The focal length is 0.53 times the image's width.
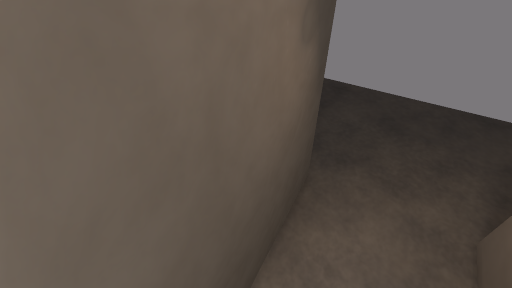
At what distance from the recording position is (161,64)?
472mm

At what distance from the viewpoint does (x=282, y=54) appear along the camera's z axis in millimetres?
950

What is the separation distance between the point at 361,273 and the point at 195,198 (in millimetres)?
1495

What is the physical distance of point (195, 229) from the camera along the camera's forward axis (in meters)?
0.787

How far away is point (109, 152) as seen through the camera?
43.4cm

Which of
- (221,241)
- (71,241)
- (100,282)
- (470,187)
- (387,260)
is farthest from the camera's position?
(470,187)

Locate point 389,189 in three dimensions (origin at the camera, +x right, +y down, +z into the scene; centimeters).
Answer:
(106.9, 36.4, 220.2)

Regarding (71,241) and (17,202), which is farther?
(71,241)

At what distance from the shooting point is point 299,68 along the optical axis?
117.3 centimetres

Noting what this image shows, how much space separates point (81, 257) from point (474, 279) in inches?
85.79

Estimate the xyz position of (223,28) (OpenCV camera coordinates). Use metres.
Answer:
(-0.071, -0.251, 0.598)

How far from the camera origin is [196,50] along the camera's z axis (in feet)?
1.777

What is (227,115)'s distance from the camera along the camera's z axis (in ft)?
2.426

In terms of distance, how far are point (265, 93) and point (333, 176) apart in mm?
1580

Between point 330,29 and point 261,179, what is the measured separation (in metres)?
0.866

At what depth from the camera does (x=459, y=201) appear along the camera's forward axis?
2105 mm

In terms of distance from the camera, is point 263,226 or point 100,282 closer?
point 100,282

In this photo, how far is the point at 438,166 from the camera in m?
2.349

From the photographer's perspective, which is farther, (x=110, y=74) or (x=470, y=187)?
(x=470, y=187)

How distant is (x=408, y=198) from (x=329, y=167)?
0.640 metres

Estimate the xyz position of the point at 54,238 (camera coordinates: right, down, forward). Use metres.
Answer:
(-0.291, 0.136, 0.397)

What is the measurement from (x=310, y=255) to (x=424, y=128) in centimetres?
177.1

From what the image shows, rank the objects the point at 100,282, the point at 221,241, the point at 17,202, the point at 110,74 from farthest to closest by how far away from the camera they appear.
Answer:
the point at 221,241 > the point at 100,282 > the point at 110,74 > the point at 17,202
